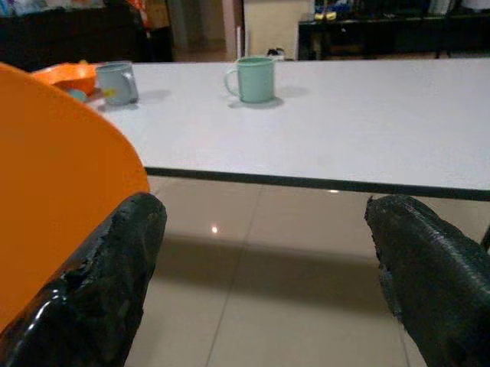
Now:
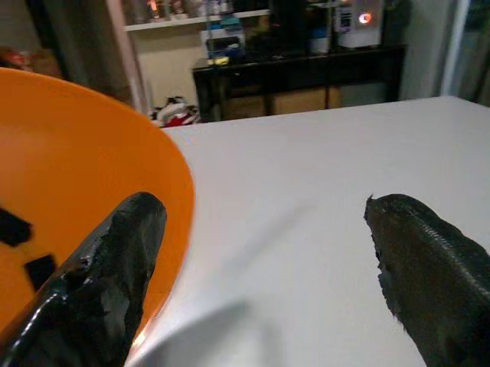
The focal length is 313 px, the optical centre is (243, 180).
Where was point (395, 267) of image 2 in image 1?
on the gripper
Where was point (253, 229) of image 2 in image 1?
[394, 127]
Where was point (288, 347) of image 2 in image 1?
[434, 179]
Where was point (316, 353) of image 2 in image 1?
[455, 183]
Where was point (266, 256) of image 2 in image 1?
[409, 141]
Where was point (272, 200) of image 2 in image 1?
[406, 114]
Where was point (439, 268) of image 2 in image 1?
on the gripper
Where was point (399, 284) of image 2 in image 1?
on the gripper
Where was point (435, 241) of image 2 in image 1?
on the gripper
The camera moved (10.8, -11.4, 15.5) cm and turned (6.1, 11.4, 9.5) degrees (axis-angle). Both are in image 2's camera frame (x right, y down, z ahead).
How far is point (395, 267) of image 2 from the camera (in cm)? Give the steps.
Same point in image 1: it moves with the camera, so can't triangulate
Depth by eye ≈ 8.3 cm
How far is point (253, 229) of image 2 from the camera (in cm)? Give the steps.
Same point in image 1: (394, 127)
Lens distortion: small
With the camera's turn undone = (394, 127) rotated by (-6.1, -11.4, -9.5) degrees = (315, 146)
Parallax in y = 146 - 229 = -83 px
Pixels from centre = 146 - 180 = -34 px
Depth = (focal length × move down - pixels from centre × move ahead) / parallax = (313 × (-11.4) - (-34) × 15.5) / (-83) = (-3568.2 - (-527)) / (-83) = -3041.2 / (-83) = 36.6 cm
